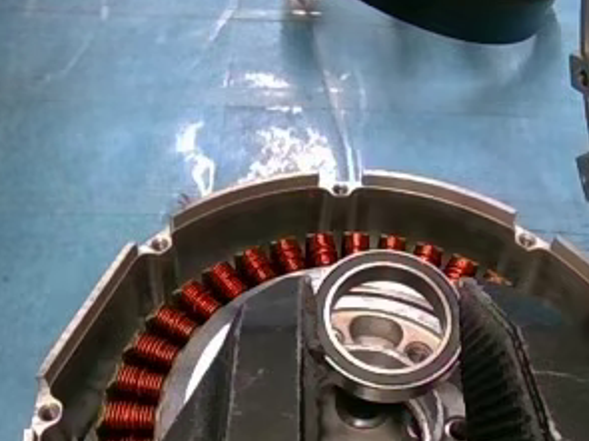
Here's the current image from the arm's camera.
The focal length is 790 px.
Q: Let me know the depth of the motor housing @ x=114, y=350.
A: approximately 12.3 centimeters
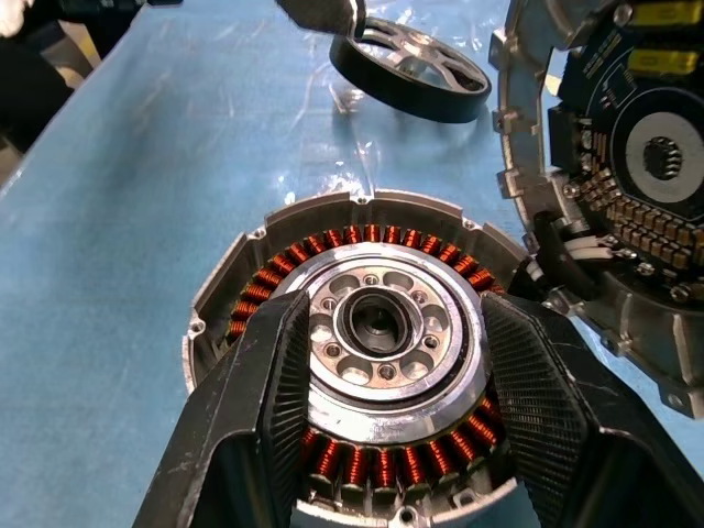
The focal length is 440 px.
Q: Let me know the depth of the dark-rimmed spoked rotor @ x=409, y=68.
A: approximately 21.2 centimeters
